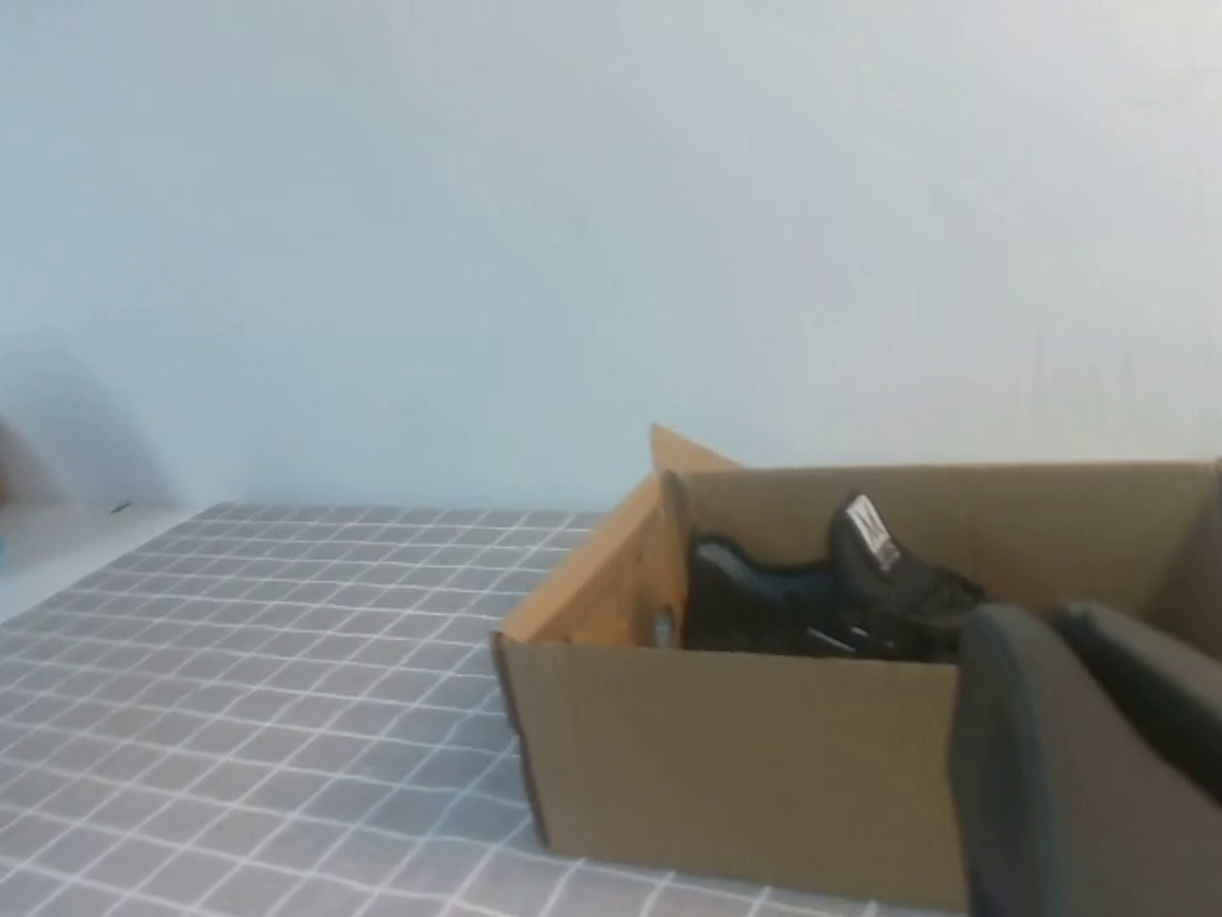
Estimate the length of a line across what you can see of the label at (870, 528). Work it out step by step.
Physical size ≈ 4.1 cm
Edges: (853, 499), (893, 564)
Size in the image = √((893 - 853)² + (564 - 499)²) = 76 px
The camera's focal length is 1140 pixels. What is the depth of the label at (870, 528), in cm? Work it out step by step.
Distance = focal length · physical size / size in the image = 1140 · 4.1 / 76 = 61.5 cm
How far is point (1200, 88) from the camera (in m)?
0.672
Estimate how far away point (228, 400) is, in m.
1.093
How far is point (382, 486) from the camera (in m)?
1.073
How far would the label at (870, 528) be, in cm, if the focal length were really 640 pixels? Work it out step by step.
Distance = focal length · physical size / size in the image = 640 · 4.1 / 76 = 34.5 cm
